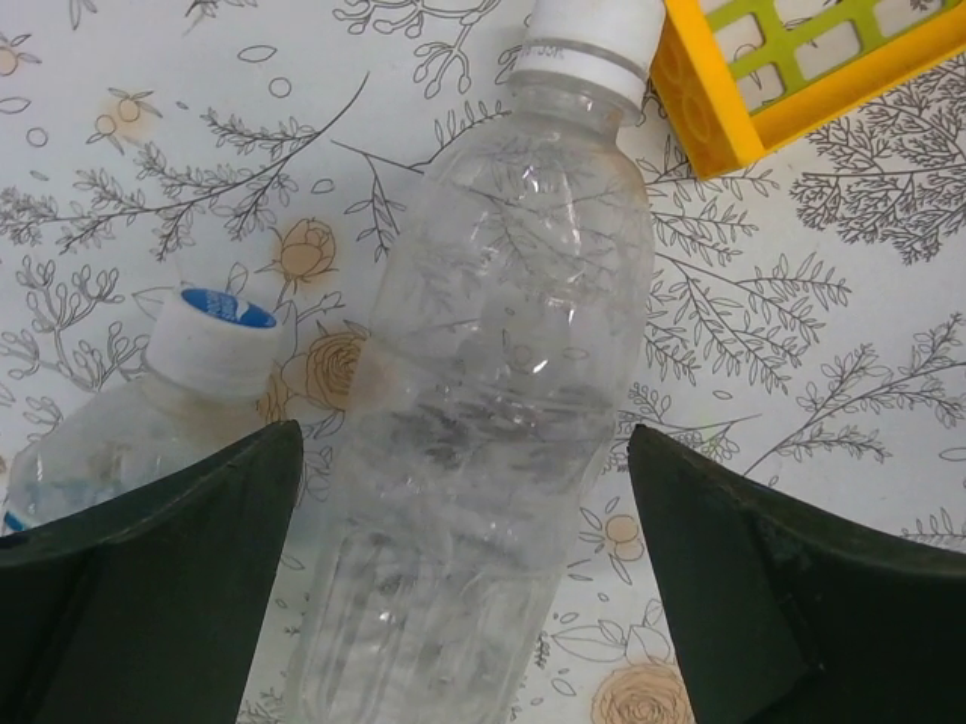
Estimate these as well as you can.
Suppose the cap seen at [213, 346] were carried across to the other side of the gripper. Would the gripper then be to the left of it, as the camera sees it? yes
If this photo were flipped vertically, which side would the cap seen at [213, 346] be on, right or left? left
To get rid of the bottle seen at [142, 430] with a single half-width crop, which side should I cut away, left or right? left
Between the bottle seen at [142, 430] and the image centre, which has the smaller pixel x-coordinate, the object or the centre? the object
